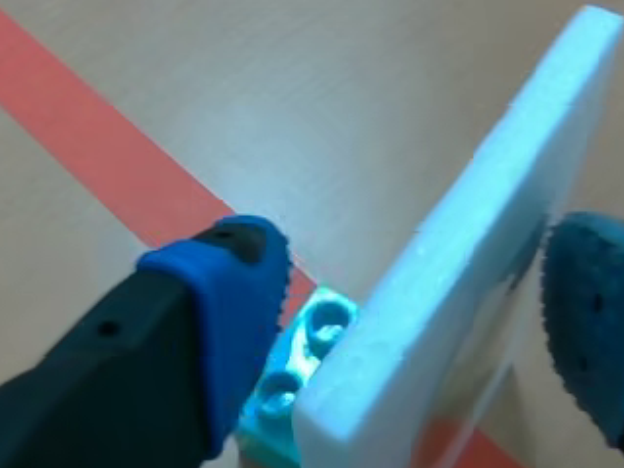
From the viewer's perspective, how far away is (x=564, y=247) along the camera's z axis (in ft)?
0.42

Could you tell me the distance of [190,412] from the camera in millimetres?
120

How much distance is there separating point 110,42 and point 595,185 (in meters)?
0.13

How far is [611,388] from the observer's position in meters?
0.12

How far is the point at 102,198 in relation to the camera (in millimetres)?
178

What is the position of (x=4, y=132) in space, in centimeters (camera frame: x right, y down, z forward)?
(-7.4, -2.4, 18.8)

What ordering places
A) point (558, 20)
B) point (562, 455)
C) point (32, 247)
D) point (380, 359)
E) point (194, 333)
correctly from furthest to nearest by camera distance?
point (558, 20)
point (32, 247)
point (562, 455)
point (194, 333)
point (380, 359)

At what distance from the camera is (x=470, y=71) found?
19.5cm

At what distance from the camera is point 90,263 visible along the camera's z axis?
17.0cm

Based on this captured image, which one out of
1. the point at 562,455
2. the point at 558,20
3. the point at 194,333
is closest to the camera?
the point at 194,333

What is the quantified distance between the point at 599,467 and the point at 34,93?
0.15m

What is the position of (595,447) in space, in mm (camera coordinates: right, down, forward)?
(55, 41, 147)

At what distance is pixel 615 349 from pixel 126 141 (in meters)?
0.12

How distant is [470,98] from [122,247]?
0.09 m

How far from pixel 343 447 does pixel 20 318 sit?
0.346 ft

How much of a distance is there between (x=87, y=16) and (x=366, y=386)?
159 mm

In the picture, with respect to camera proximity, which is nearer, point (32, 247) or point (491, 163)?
point (491, 163)

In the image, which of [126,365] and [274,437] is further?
[274,437]

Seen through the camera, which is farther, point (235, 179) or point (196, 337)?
point (235, 179)

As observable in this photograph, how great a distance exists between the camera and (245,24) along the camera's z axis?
0.670 ft

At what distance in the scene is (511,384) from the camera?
0.504ft

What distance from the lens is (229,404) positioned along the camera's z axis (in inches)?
5.11

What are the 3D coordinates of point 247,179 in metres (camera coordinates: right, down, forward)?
(-0.015, -0.013, 0.180)
